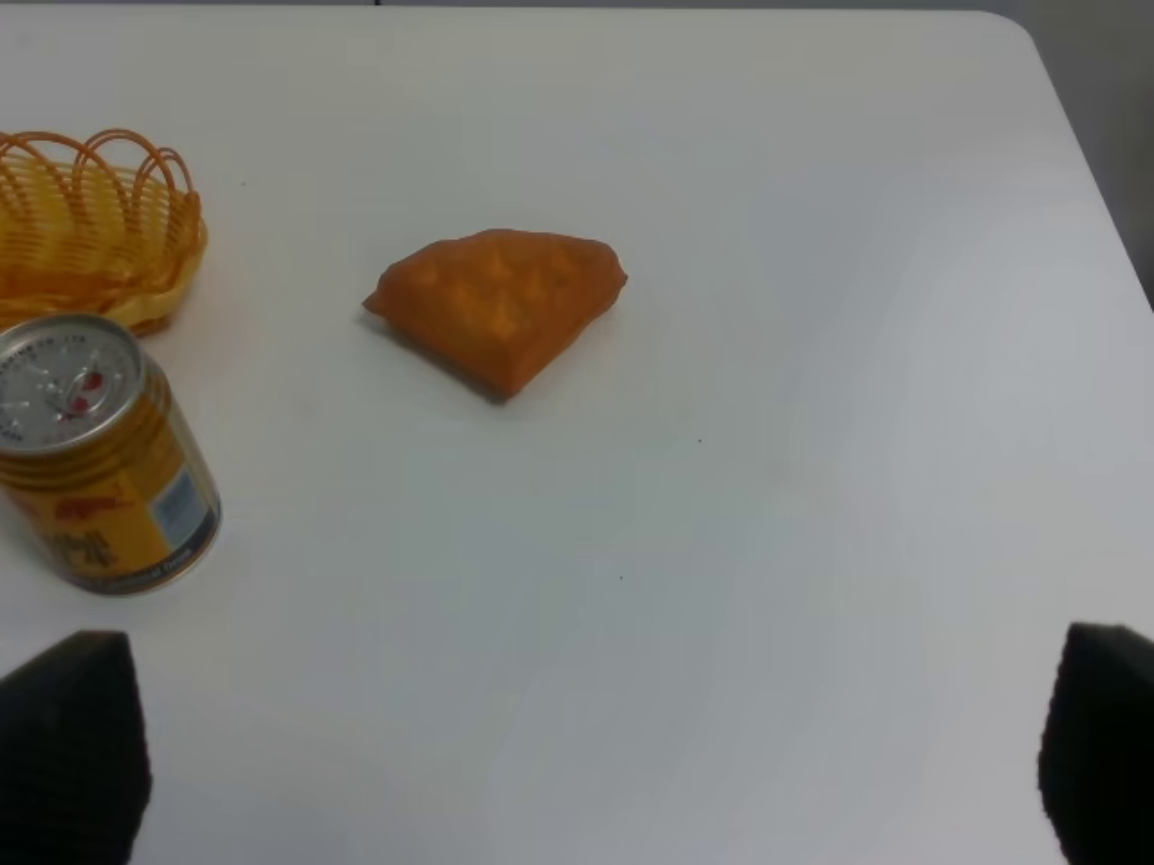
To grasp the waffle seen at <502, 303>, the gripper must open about eight centimetres.
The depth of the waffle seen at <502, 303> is forty-seven centimetres.
